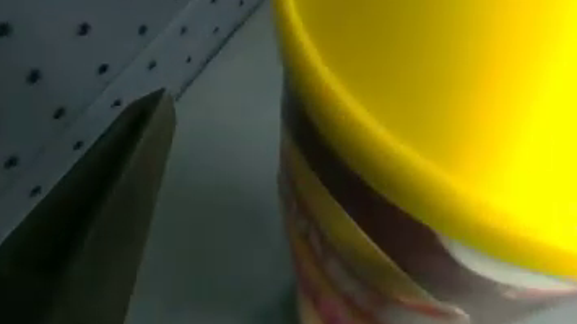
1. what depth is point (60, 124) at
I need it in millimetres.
224mm
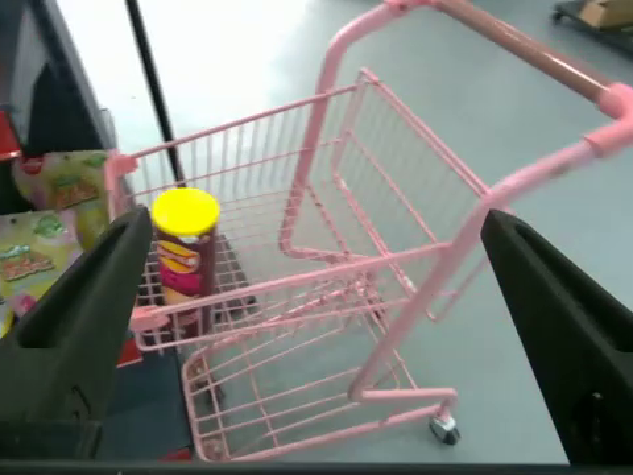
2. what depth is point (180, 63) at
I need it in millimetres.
2206mm
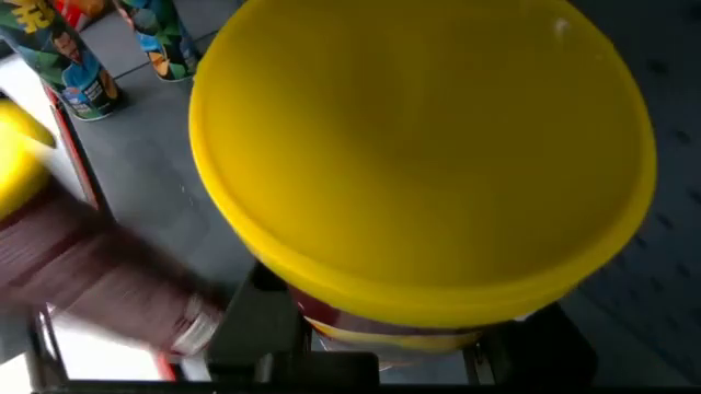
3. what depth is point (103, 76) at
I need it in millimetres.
439mm
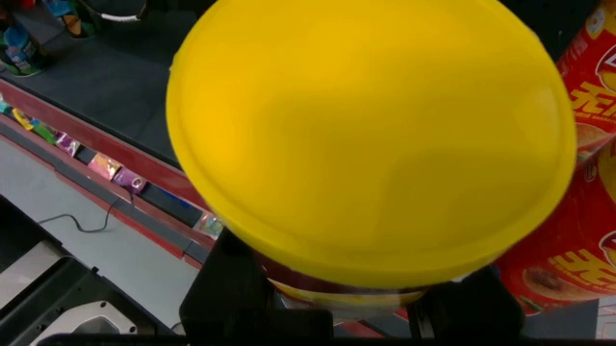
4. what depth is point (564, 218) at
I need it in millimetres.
166mm
